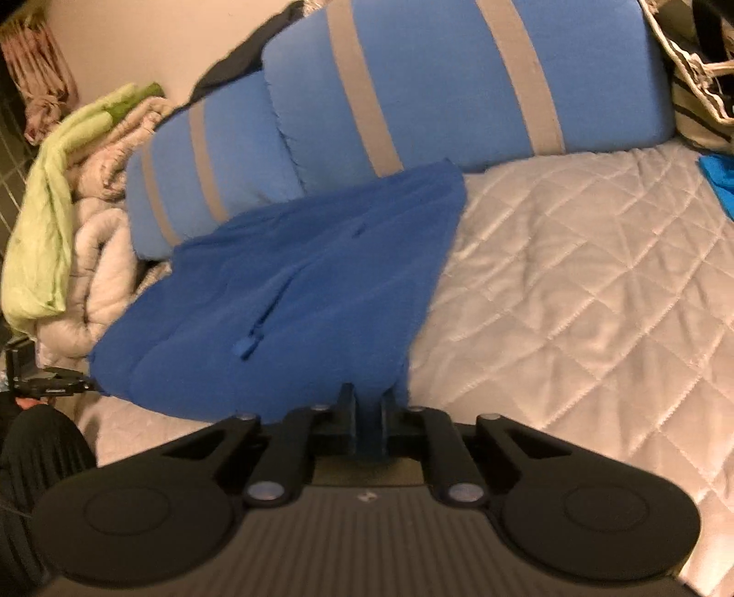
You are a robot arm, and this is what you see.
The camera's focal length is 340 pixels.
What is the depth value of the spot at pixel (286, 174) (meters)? 0.532 meters.
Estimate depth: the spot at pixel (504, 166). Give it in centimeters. 34.6 centimeters.
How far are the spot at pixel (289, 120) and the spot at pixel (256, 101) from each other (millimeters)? 109 millimeters.
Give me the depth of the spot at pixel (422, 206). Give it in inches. 11.5 inches.
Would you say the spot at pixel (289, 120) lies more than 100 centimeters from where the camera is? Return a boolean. False
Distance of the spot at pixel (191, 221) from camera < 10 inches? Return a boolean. False
